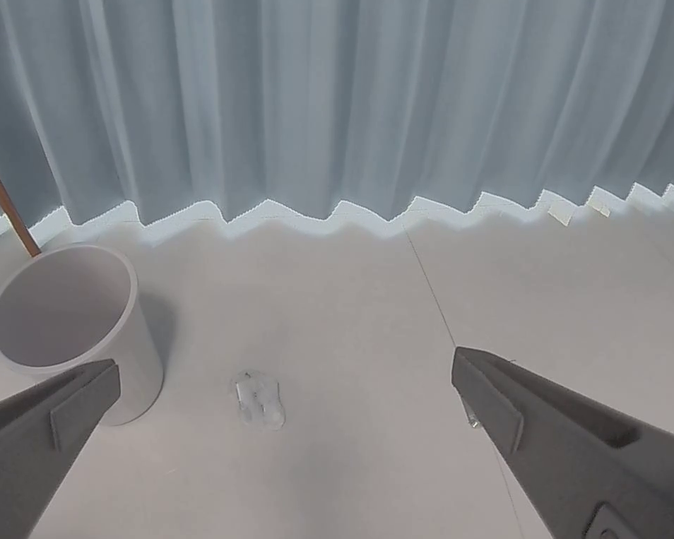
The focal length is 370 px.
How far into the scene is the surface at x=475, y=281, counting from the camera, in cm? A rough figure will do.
81 centimeters
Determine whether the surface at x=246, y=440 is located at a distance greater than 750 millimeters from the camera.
No
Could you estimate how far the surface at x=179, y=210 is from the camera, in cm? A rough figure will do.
87 centimeters
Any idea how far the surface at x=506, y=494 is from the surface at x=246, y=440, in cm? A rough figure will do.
41 centimeters
